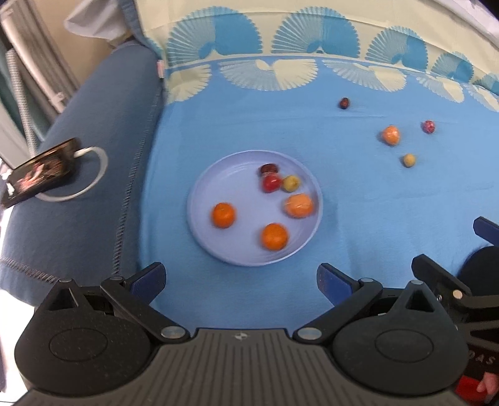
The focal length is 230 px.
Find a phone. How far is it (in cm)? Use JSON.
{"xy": [47, 171], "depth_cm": 22.9}
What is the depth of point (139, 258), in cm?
31.6
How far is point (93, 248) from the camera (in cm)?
24.9
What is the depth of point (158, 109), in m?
0.50
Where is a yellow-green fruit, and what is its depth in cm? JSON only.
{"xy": [292, 182], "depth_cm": 35.0}
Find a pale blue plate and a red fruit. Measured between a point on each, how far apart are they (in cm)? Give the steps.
Pale blue plate: at (233, 181), depth ≈ 37.9 cm
Red fruit: at (271, 184), depth ≈ 35.4 cm
Offset in the image plane ≈ 6.0 cm
Depth offset = 37.9 - 35.4 = 2.5 cm
Total distance = √(offset in the image plane² + depth offset²) = √(6.0² + 2.5²) = 6.5 cm
